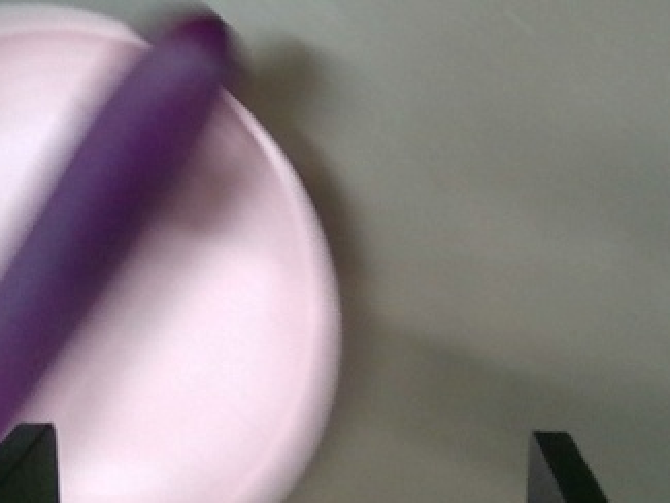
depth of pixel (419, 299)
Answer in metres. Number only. 0.275
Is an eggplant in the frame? yes
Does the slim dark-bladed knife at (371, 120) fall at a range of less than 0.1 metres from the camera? not found
